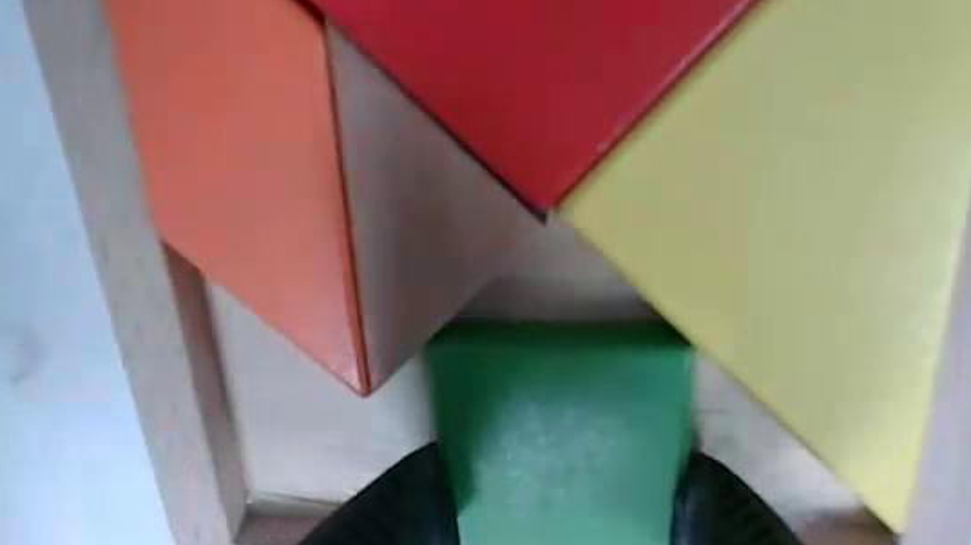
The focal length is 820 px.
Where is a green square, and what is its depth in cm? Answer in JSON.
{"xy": [564, 417], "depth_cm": 12.1}
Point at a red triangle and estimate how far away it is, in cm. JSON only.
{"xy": [535, 26], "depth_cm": 9.5}
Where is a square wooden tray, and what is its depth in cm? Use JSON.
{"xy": [261, 442], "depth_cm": 13.2}
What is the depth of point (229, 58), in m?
0.098
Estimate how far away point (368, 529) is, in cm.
10.4
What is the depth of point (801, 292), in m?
0.112
